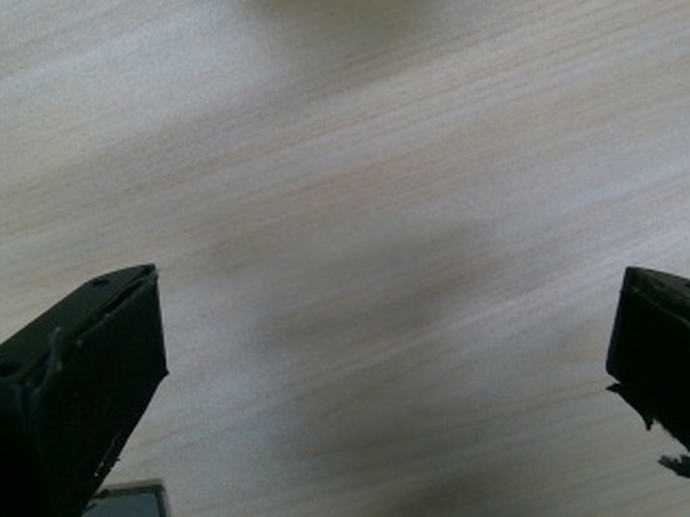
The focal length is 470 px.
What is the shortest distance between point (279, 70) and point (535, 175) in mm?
71

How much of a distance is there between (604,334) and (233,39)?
124 mm

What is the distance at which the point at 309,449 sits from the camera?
128 mm

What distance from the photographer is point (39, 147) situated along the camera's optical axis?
11.7 cm

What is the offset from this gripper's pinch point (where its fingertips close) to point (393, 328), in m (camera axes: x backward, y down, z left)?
(-0.013, 0.012, -0.003)

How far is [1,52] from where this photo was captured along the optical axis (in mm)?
115

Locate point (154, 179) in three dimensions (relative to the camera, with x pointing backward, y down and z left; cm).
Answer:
(-11.9, -2.0, 4.9)

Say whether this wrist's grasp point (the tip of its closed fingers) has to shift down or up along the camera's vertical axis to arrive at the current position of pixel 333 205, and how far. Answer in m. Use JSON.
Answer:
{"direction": "up", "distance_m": 0.020}

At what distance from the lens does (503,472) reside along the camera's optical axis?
0.131 metres

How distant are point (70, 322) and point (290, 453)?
0.079 m

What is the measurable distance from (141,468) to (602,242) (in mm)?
139

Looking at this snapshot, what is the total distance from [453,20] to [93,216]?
104 millimetres

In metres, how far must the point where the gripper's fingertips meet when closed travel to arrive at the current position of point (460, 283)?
0.024

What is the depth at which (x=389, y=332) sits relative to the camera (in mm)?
125

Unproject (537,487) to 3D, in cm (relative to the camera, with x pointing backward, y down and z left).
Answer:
(-13.2, 6.5, -5.5)

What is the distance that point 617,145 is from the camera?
0.395 ft

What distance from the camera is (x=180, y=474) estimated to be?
12.8cm

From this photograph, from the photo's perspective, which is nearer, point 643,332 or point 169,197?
point 643,332

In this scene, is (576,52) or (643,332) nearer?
(643,332)

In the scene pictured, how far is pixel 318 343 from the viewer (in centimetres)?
12.5

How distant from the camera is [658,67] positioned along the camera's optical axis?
118mm

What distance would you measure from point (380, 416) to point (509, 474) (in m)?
0.041

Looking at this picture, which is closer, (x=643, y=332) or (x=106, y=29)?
(x=643, y=332)

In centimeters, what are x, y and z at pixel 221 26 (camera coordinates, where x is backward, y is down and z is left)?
(-11.5, -5.7, 3.1)

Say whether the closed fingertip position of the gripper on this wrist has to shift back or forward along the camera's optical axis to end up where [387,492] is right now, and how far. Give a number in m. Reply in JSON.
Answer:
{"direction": "forward", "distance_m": 0.018}
